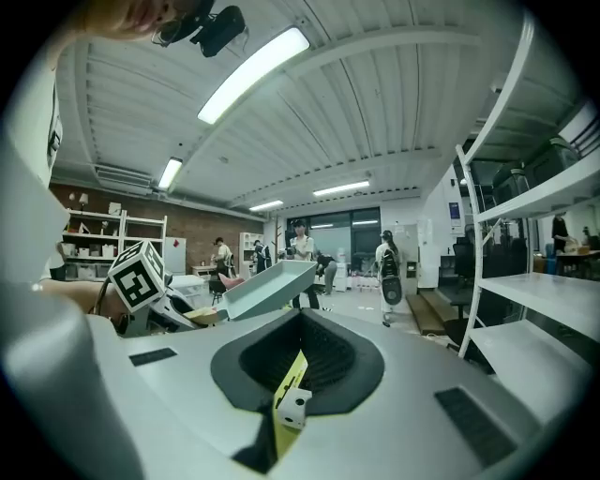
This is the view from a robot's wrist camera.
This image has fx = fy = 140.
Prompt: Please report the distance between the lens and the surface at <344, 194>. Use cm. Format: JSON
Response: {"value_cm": 396.3}

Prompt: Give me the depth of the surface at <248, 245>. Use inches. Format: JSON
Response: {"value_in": 195.1}

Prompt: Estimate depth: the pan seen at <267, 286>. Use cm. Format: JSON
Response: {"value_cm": 37.1}

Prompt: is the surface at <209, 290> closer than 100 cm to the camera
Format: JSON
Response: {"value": false}

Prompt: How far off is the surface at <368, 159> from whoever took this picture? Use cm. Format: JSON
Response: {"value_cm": 218.1}

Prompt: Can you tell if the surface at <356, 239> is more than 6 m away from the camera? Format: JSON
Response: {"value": false}

